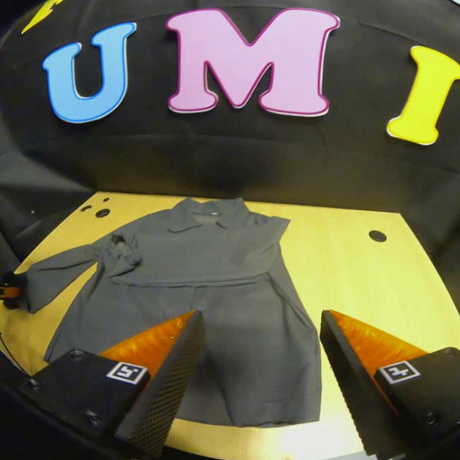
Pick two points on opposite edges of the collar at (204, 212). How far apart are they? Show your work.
Actual span ≈ 23.4 cm
Edges: (169, 215), (249, 210)
Apparent span = √((249 − 169)² + (215 − 210)²) = 80 px
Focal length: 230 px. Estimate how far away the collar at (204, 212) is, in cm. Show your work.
Distance from the camera = focal length × actual span / apparent span = 230 × 23.4 / 80 = 67.3 cm
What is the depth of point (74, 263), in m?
0.441
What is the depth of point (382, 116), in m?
0.445
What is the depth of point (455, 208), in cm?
57.3
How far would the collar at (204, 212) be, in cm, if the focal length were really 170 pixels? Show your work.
Distance from the camera = focal length × actual span / apparent span = 170 × 23.4 / 80 = 49.7 cm
